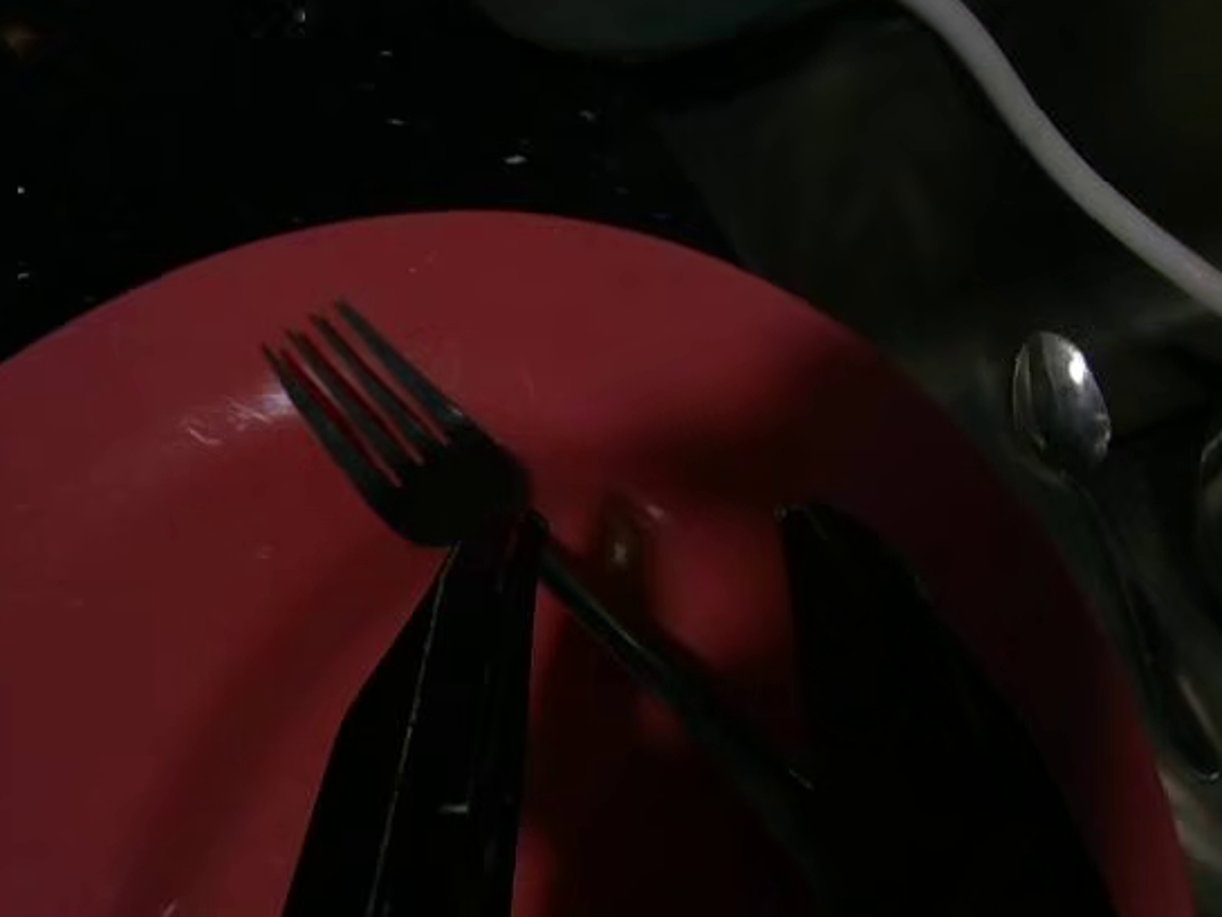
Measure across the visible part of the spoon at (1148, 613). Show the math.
Actual span ≈ 18.5 cm
Edges: (1027, 340), (1221, 776)
Span in pixels = √((1221 - 1027)² + (776 - 340)²) = 477 px
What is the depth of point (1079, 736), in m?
0.107
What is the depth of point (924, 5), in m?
0.266
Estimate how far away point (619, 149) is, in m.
0.218
